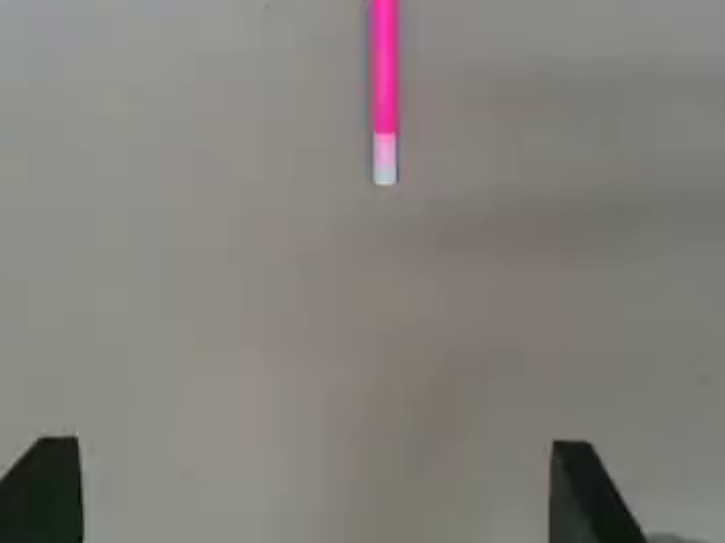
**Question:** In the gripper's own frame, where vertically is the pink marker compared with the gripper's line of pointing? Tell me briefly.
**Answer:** Moving 3.6 inches up aligns it.

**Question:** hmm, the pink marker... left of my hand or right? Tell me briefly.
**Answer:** Right for the pink marker.

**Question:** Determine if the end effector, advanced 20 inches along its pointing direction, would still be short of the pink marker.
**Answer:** no

